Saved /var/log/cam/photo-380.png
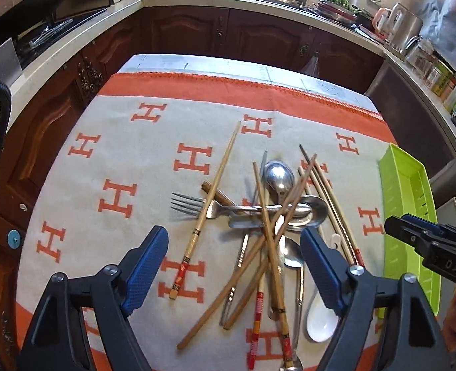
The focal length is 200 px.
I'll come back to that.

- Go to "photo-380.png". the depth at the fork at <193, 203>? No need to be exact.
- 0.23 m
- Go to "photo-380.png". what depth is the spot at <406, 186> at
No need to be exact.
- 0.30 m
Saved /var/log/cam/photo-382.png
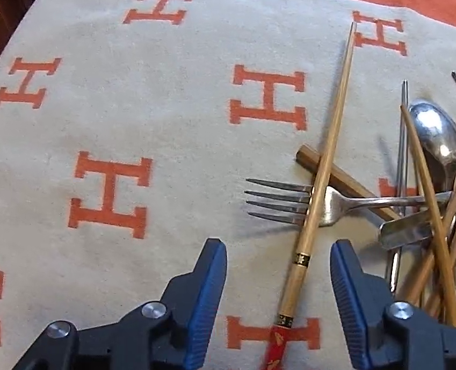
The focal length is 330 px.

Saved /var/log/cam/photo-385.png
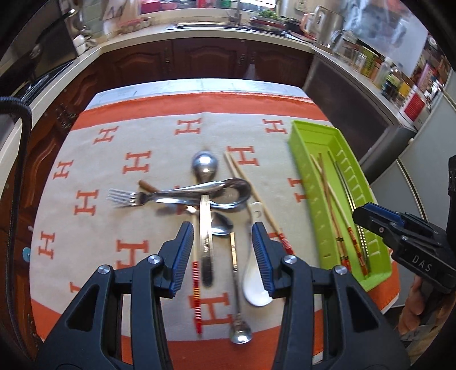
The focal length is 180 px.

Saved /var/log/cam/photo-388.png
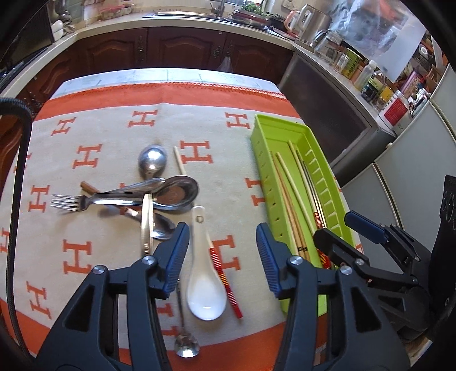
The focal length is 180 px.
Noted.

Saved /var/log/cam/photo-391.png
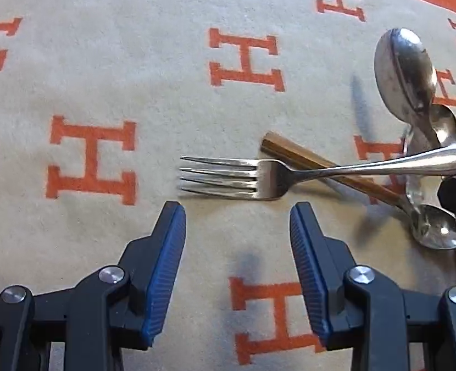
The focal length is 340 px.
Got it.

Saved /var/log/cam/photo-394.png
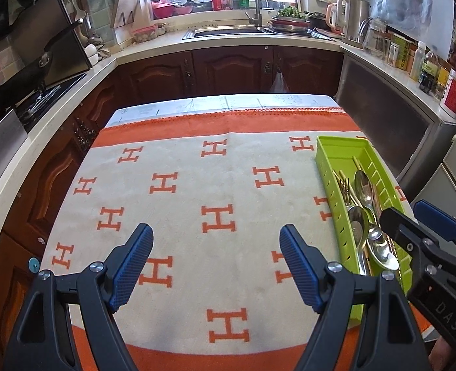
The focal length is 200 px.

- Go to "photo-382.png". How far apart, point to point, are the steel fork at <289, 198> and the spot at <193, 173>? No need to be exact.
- 0.05 m
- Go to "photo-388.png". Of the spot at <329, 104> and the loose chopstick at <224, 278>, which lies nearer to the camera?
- The loose chopstick at <224, 278>
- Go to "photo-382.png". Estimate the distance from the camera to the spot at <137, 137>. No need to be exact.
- 0.19 m
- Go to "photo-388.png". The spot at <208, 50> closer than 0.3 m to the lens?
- No
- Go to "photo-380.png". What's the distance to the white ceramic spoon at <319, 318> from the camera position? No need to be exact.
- 0.17 m
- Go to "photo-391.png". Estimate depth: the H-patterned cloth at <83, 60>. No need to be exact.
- 0.18 m
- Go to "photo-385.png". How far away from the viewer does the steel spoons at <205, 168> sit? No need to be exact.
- 0.26 m
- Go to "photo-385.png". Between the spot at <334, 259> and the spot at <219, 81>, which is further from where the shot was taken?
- The spot at <219, 81>
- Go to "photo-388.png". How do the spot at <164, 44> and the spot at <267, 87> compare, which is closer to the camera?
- The spot at <267, 87>
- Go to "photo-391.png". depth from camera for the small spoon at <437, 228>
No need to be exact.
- 0.18 m
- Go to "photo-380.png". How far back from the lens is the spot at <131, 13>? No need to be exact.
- 0.46 m
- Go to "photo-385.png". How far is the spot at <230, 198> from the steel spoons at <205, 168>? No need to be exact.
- 0.06 m
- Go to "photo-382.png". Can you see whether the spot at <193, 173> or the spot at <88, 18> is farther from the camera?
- The spot at <88, 18>
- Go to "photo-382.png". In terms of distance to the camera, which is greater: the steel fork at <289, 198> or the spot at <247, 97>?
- The spot at <247, 97>
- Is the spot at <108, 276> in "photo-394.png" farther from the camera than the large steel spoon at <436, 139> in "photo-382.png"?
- No
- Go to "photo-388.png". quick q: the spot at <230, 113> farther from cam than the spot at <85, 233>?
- Yes
